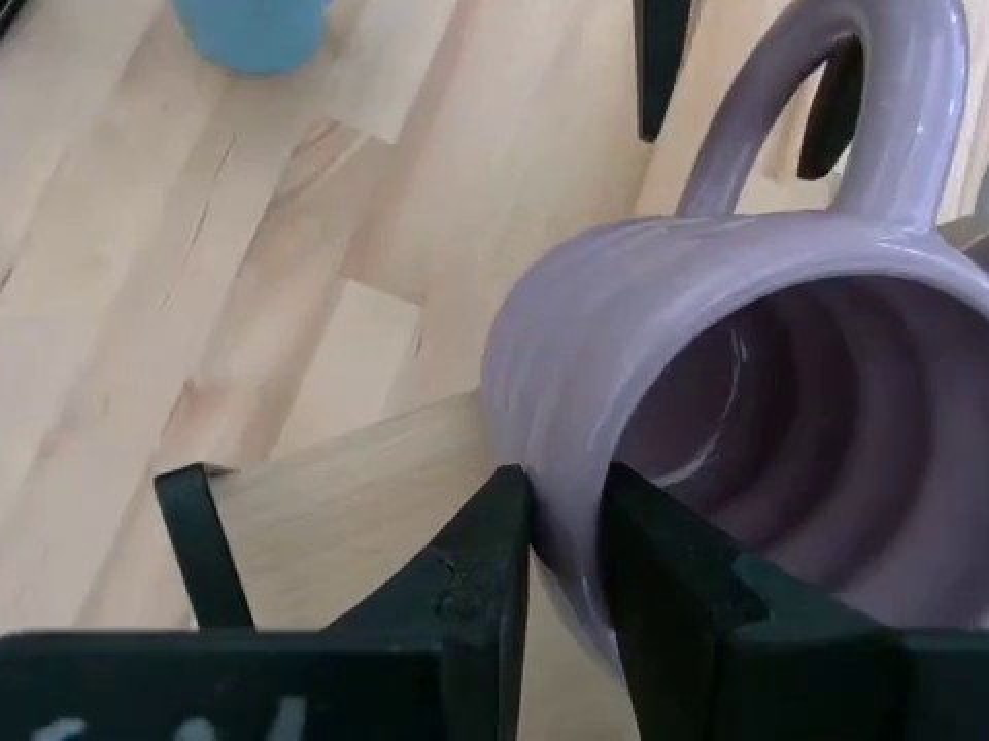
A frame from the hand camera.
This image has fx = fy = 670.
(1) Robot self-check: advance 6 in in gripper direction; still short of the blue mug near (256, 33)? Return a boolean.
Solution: true
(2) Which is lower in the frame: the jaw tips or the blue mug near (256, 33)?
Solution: the jaw tips
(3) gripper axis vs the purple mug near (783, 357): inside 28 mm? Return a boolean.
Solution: false
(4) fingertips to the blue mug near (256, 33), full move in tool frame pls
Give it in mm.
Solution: left 129 mm, up 96 mm, forward 254 mm
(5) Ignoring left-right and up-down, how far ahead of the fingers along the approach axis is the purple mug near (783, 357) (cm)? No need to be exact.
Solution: 5 cm
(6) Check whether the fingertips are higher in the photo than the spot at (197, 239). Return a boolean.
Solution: false
